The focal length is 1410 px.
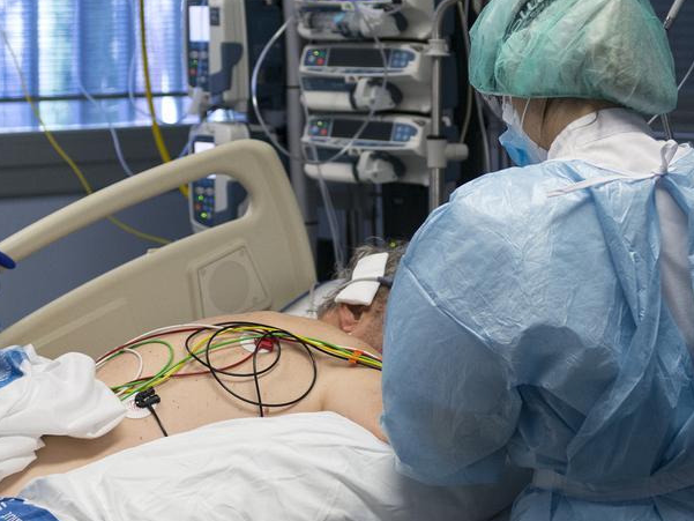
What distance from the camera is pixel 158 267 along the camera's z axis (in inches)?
104

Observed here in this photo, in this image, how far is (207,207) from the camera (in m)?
3.62

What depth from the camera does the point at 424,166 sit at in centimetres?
326

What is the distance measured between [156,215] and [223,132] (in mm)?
871

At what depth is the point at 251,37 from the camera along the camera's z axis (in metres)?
3.62

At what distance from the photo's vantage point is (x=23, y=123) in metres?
4.19

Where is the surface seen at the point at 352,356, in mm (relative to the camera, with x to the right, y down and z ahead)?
(9, 154, 2269)

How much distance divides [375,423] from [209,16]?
1.76 m

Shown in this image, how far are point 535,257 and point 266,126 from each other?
2.18m

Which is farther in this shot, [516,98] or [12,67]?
[12,67]

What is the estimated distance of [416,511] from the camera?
74.3 inches

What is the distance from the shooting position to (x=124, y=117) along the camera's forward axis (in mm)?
4389

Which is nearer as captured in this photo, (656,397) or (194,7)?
(656,397)

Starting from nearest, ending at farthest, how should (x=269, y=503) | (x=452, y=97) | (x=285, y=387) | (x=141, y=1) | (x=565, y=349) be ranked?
(x=565, y=349)
(x=269, y=503)
(x=285, y=387)
(x=452, y=97)
(x=141, y=1)

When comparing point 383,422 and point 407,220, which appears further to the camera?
point 407,220

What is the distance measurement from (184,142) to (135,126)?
0.54 ft

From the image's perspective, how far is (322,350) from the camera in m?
2.29

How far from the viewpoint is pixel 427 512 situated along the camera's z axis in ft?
6.23

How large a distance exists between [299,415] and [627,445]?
596mm

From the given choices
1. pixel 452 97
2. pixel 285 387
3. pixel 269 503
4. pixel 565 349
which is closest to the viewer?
pixel 565 349

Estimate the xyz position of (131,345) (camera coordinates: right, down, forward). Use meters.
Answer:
(-0.36, 0.14, 2.37)

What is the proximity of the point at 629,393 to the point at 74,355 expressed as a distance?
101 centimetres

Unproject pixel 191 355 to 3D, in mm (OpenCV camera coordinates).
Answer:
(-252, 153, 2274)
